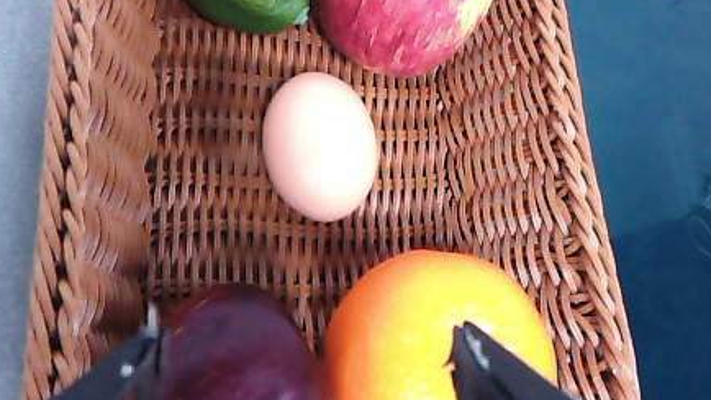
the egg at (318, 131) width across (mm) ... 44
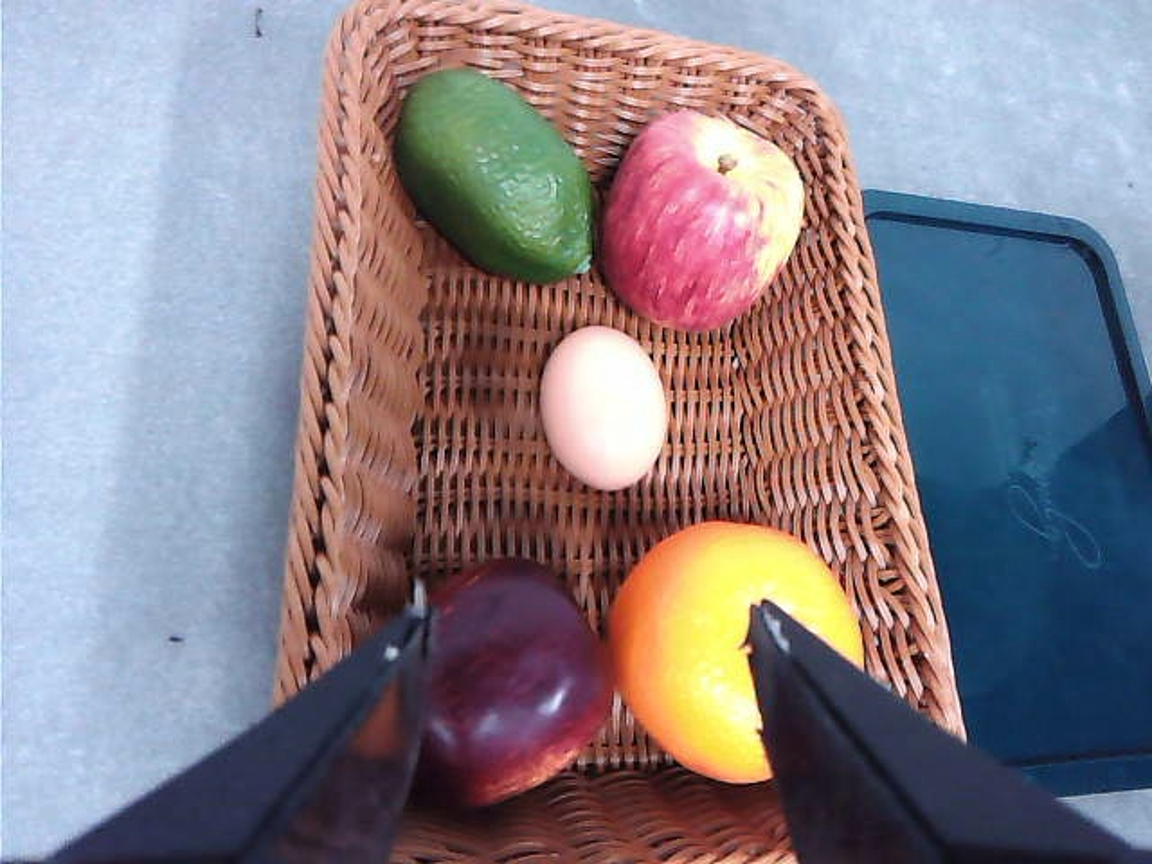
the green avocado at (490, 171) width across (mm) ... 56
